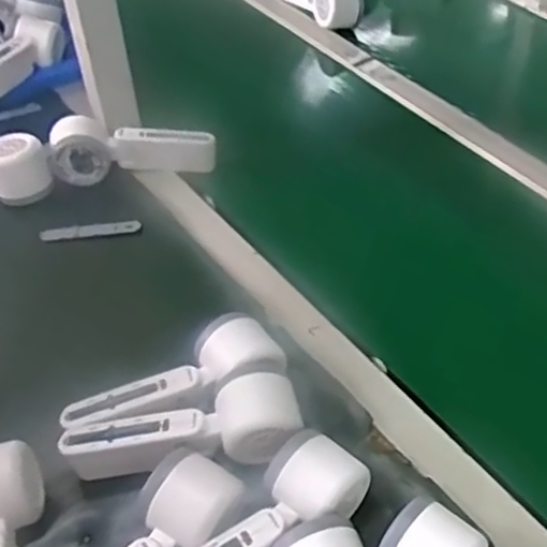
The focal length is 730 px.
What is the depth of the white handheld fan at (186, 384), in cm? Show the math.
Endpoints: (59, 422), (274, 338)
Actual size: about 17.9 cm
Size in pixels = sqrt((274 - 59)^2 + (422 - 338)^2) = 231 px
Depth = focal length * actual size / size in pixels = 730 * 17.9 / 231 = 56.6 cm
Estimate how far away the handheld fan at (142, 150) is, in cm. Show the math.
Endpoints: (49, 150), (216, 150)
Actual size: about 18.4 cm
Size in pixels = 216 - 49 = 167 px
Depth = focal length * actual size / size in pixels = 730 * 18.4 / 167 = 80.4 cm
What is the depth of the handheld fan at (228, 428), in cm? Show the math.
Endpoints: (76, 474), (299, 405)
Actual size: about 17.3 cm
Size in pixels = sqrt((299 - 76)^2 + (474 - 405)^2) = 233 px
Depth = focal length * actual size / size in pixels = 730 * 17.3 / 233 = 54.2 cm
